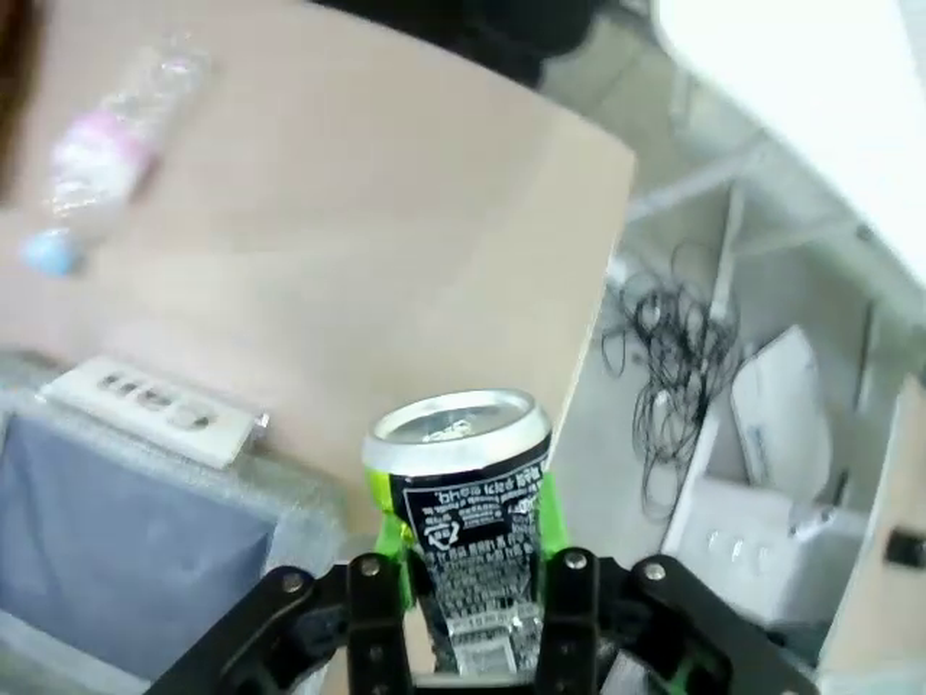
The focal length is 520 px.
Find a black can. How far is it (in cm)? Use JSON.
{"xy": [466, 529], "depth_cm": 11.6}
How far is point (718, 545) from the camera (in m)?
1.236
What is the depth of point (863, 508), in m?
1.776
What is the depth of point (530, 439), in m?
0.119
